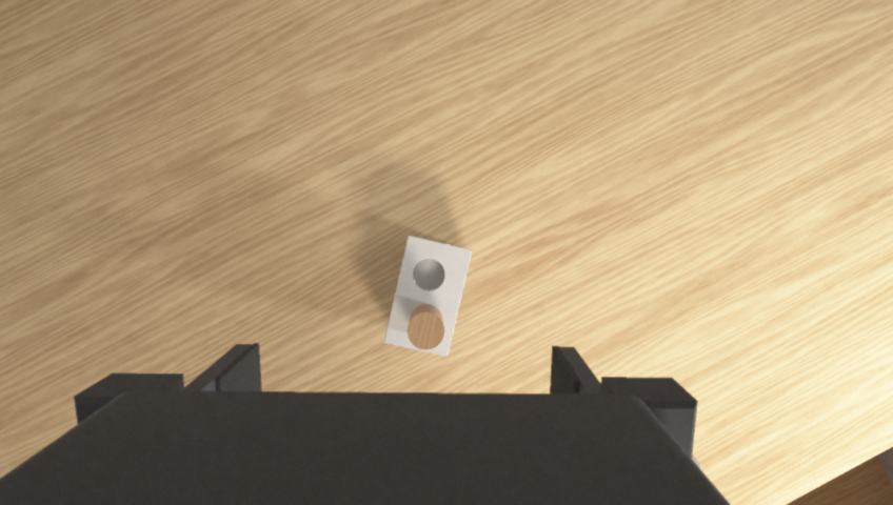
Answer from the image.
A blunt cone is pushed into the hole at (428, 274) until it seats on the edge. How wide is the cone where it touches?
approx. 1 inch
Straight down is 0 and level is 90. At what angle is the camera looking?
approx. 2 degrees
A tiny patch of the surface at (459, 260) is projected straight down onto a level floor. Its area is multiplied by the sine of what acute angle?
approx. 90 degrees
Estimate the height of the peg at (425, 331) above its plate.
approx. 2 inches
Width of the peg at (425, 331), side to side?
approx. 1 inch
